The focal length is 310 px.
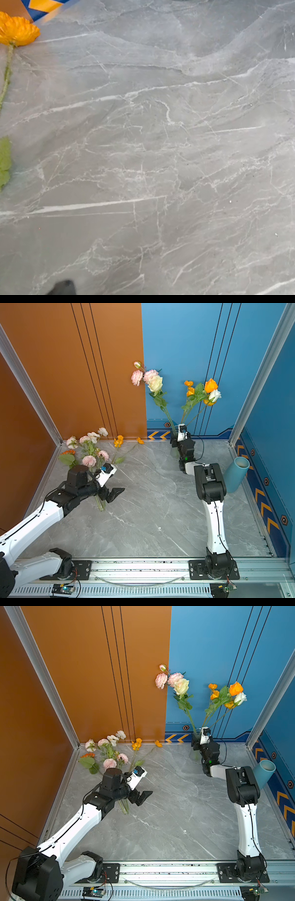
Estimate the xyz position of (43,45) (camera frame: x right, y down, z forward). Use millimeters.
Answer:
(-137, -135, 477)

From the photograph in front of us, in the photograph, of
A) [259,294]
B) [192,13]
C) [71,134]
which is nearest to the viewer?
[259,294]

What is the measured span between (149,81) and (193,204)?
0.165 m

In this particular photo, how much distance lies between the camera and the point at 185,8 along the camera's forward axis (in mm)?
461

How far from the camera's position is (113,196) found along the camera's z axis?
338 millimetres

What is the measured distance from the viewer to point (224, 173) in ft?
1.041

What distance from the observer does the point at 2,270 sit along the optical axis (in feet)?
1.085

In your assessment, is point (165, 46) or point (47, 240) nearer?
point (47, 240)

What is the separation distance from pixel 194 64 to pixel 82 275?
0.830 ft

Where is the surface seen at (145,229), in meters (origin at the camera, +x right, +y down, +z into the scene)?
(0.002, 0.072, 0.312)

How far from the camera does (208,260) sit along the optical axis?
283 mm

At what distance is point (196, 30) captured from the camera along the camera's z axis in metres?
0.431

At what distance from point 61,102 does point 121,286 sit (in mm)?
219

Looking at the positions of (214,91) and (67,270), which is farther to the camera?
(214,91)

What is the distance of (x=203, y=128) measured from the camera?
351 millimetres

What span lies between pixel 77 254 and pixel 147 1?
0.350 meters

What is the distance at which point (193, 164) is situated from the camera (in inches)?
13.06

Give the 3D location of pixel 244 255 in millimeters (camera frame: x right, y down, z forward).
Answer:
(88, 92, 276)

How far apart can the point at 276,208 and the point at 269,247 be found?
0.036m

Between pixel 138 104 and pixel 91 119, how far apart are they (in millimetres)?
56

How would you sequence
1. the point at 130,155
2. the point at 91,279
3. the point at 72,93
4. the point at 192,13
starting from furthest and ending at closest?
the point at 192,13 > the point at 72,93 > the point at 130,155 > the point at 91,279

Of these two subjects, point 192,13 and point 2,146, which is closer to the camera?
point 2,146

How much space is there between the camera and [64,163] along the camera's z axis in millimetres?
372
